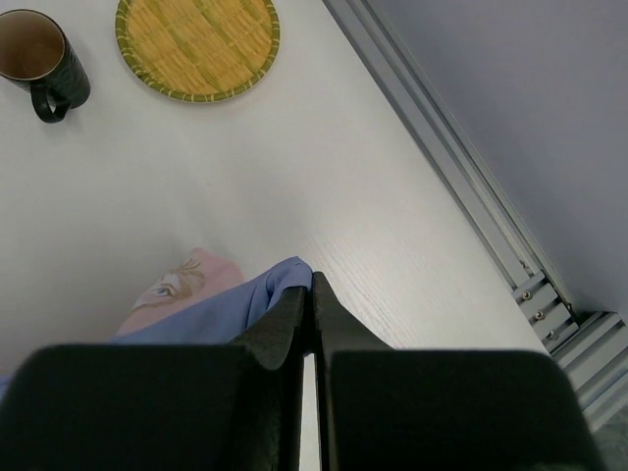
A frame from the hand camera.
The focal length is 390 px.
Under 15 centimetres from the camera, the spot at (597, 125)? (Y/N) N
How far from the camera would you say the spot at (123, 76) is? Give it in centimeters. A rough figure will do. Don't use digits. Forty-three centimetres
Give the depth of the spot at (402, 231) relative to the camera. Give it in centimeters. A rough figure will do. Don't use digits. Forty-five centimetres
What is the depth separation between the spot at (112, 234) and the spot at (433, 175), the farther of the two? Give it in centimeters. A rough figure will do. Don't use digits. Seven centimetres
